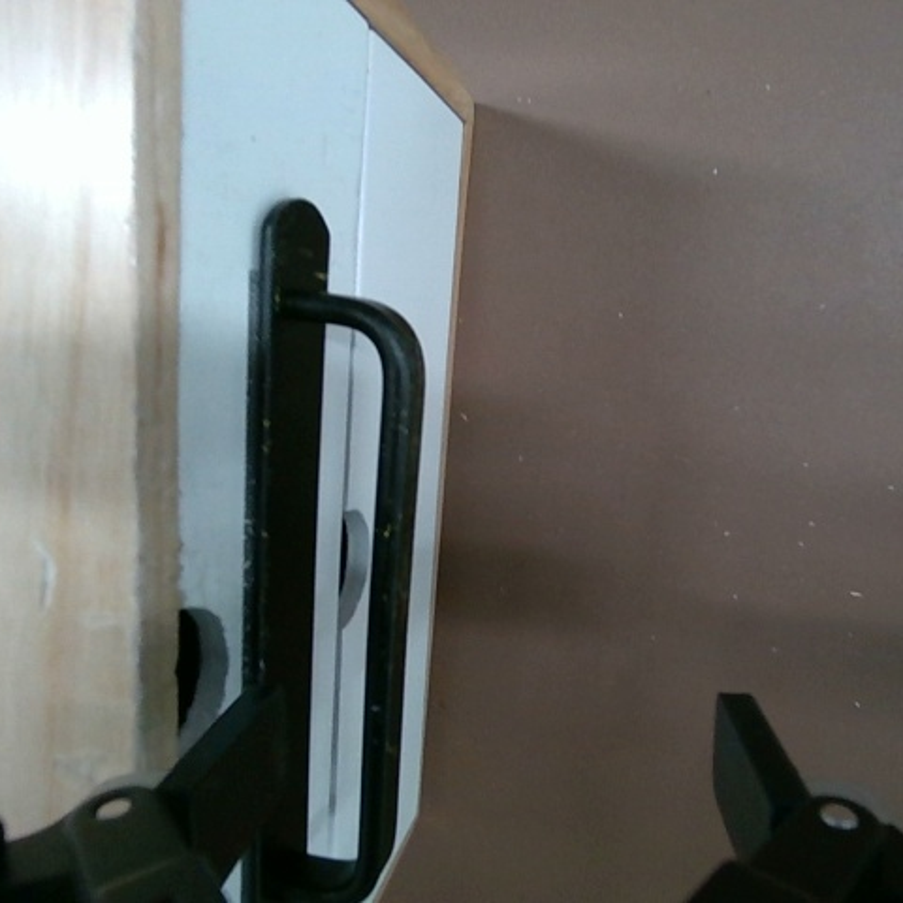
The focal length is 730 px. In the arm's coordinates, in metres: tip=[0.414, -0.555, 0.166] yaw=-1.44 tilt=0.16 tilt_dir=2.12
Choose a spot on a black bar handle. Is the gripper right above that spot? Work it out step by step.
Black bar handle: at (298, 305)
Spot straight below the gripper: (581, 535)
Gap right in the image ≈ -0.046 m
Gap up in the image ≈ 0.097 m
Image right, in the arm's axes = (cos(yaw), sin(yaw)) = (cos(-1.44), sin(-1.44)) = (0.130, -0.991)
Image up, in the arm's axes = (-sin(yaw), cos(yaw)) = (0.991, 0.130)
Move = gap right × image right + gap up × image up = -0.046 × (0.130, -0.991) + 0.097 × (0.991, 0.130) = (0.090, 0.058) m
New position = tip + move = (0.414, -0.555) + (0.090, 0.058) = (0.504, -0.497) m
Length of the move = √(0.090² + 0.058²) = 0.107 m
Lined up (within 0.02 m)? 0.107 ≥ 0.02, so no
